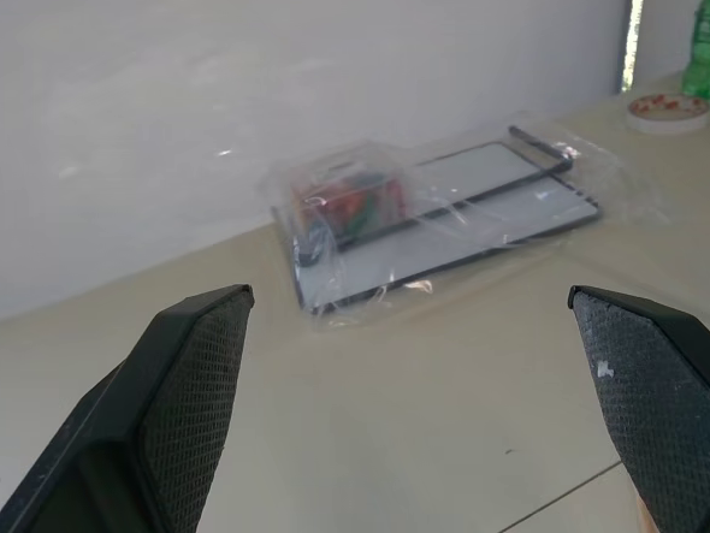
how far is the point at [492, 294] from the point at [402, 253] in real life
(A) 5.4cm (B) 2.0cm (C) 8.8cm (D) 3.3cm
(C) 8.8cm

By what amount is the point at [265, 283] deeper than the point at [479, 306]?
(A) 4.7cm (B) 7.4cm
(B) 7.4cm

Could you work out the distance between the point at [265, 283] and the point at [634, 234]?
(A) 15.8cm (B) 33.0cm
(B) 33.0cm

